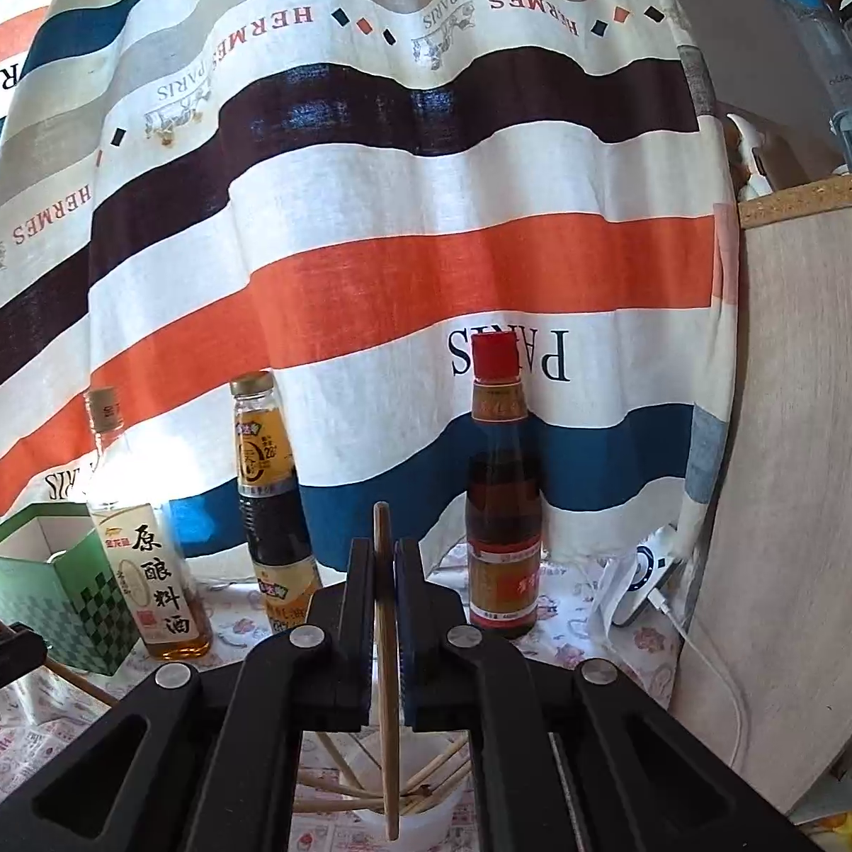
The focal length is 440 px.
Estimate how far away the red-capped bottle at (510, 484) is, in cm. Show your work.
Physical span ≈ 5.5 cm
Opposite edges: (467, 484), (538, 484)
Span in the image = 538 - 467 = 71 px
Depth = focal length × physical span / span in the image = 440 × 5.5 / 71 = 34.1 cm
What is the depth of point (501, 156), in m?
0.242
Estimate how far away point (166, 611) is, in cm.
33.1
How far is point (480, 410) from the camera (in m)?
0.315
